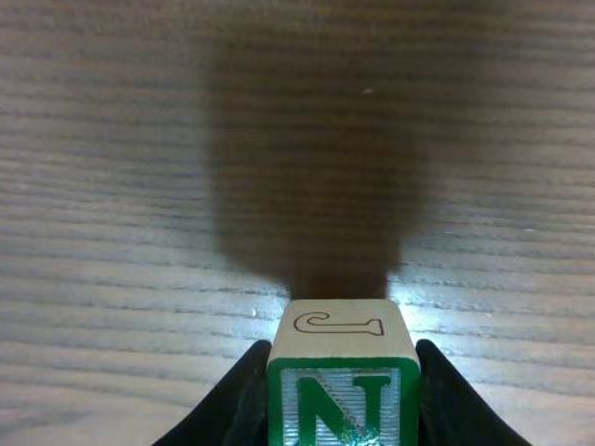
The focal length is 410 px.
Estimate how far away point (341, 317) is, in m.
0.09
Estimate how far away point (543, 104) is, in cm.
10.2
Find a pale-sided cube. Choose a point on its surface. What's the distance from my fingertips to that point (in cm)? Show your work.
Where the fingertips would meet: at (332, 364), depth ≈ 9.5 cm
Pale-sided cube: at (342, 368), depth ≈ 7.6 cm
Forward = object depth - fingertip depth = 7.6 - 9.5 = -1.9 cm
Right of the fingertips ≈ 0.2 cm
Down from the fingertips ≈ -0.6 cm
Total distance = sqrt(forward^2 + right^2 + down^2) = sqrt((-1.9)^2 + 0.2^2 + (-0.6)^2) = 2.0 cm
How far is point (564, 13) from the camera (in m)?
0.10
